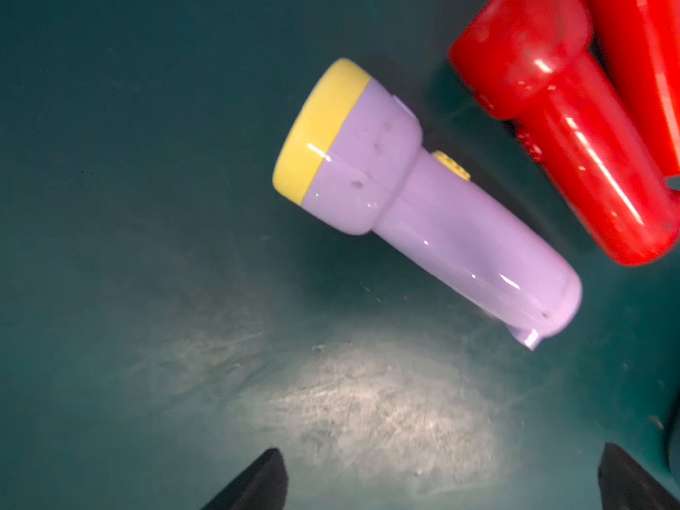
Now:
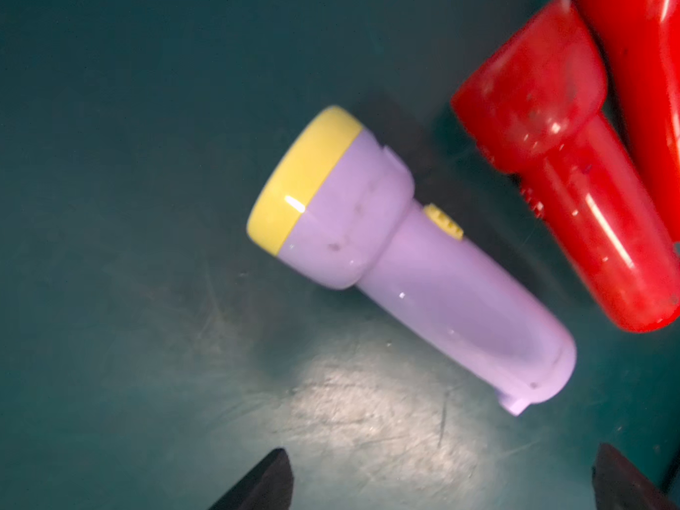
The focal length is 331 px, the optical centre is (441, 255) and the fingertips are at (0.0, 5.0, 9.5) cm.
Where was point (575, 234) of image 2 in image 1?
[570, 172]
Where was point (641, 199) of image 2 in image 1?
[630, 134]
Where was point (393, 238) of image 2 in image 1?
[406, 182]
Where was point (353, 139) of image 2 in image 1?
[364, 87]
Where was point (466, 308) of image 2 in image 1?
[478, 244]
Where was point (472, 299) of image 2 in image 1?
[482, 236]
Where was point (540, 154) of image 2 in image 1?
[535, 94]
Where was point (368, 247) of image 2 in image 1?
[385, 188]
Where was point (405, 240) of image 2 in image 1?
[417, 183]
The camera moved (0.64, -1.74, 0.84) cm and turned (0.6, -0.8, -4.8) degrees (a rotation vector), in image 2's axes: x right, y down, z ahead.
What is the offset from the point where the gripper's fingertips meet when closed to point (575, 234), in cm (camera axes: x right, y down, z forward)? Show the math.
Same point in image 1: (570, 172)
Lens distortion: small
Without the rotation = (570, 172) rotated by (-0.6, 0.8, 4.8) degrees = (581, 187)
Parallax in y = 187 − 234 = -47 px
Pixels from centre = 187 − 255 = -68 px
Depth = (focal length × move down − pixels from centre × move ahead) / parallax = (331 × (-1.74) − (-68) × 0.84) / (-47) = (-575.94 − (-57.12)) / (-47) = -518.82 / (-47) = 11.0 cm
Right of the camera = (x − centre x) × depth / focal length = (575 − 441) × 11.0 / 331 = 4.5 cm
Down from the camera = (y − centre y) × depth / focal length = (234 − 255) × 11.0 / 331 = -0.7 cm
From the fingertips = (right, down, depth) − fingertips = (4.5, -0.7, 11.0) − (0.0, 5.0, 9.5) = (4.5, -5.7, 1.5) cm
Is that point where the fingertips would close? no
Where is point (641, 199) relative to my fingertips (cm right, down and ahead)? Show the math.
Same point in image 1: (630, 134)
Lens distortion: small, but non-square pixels can throw off triangulation
Depth by eye ≈ 11.8 cm
Right of the camera = (x − centre x) × depth / focal length = (641 − 441) × 11.8 / 331 = 7.1 cm
Down from the camera = (y − centre y) × depth / focal length = (199 − 255) × 11.8 / 331 = -2.0 cm
From the fingertips = (right, down, depth) − fingertips = (7.1, -2.0, 11.8) − (0.0, 5.0, 9.5) = (7.1, -7.0, 2.3) cm
Is that point where the fingertips would close? no
